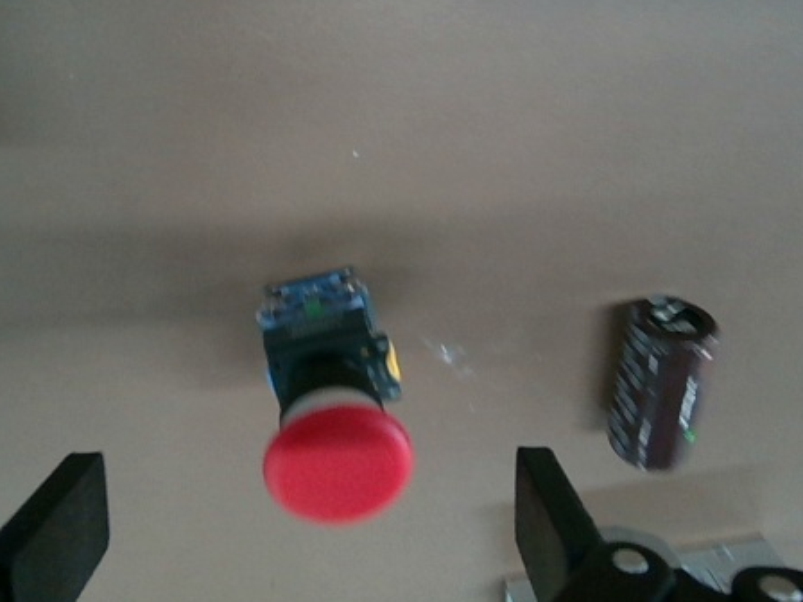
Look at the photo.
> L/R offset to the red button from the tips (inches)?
right by 0.2
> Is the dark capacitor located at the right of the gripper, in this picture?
Yes
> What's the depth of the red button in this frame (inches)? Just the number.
6.8
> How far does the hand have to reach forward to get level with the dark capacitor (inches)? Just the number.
3.2
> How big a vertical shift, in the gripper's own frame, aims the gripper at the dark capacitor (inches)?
up by 0.4
